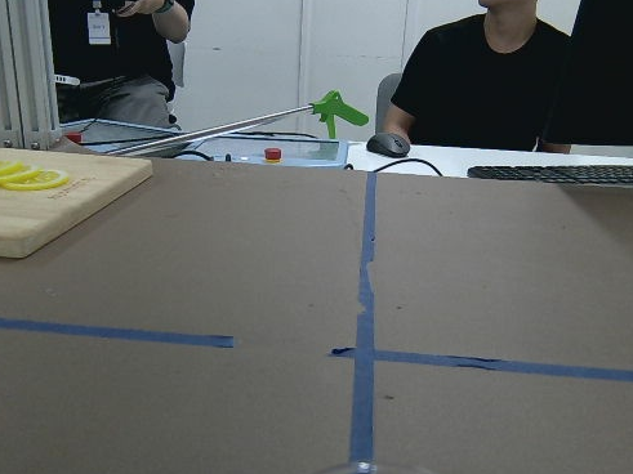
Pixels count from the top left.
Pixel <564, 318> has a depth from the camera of 37.0cm.
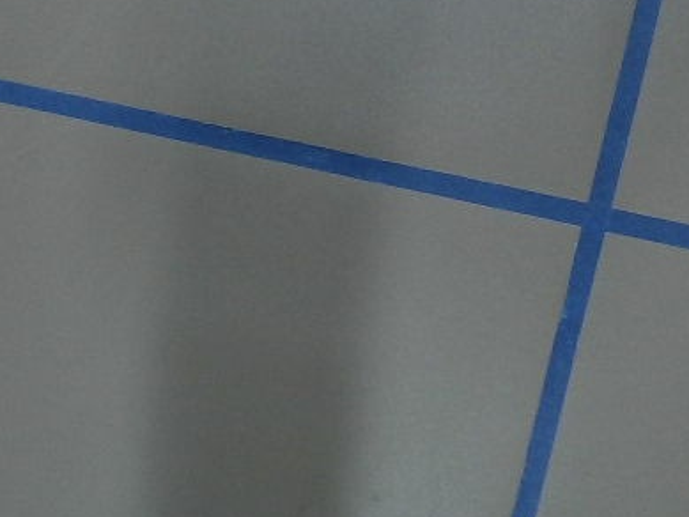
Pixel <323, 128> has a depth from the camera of 35.1cm.
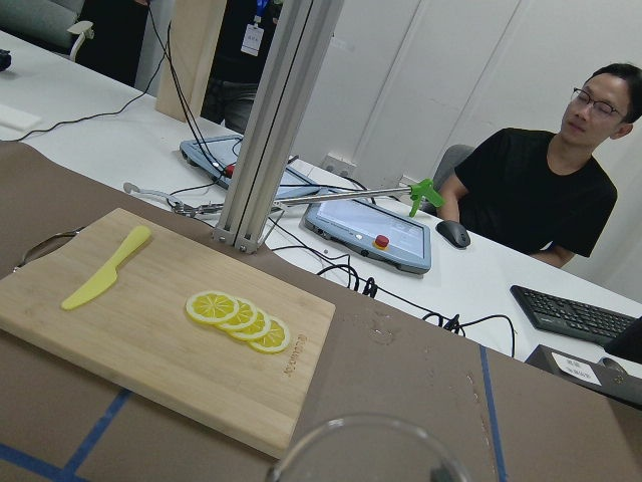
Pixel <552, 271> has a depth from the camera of 132.5cm.
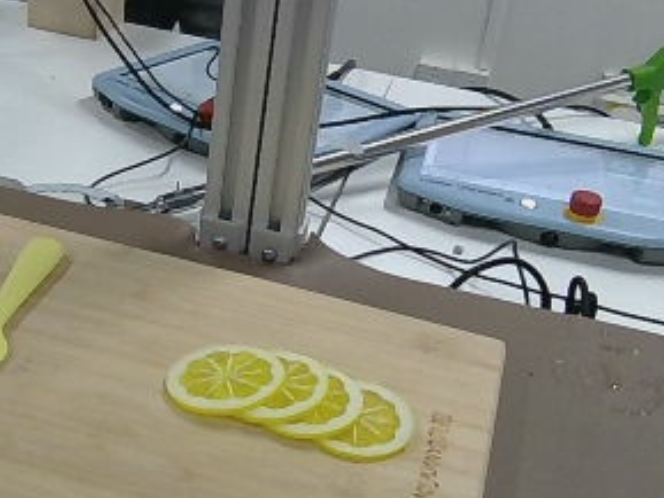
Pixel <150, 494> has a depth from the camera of 46.2cm.
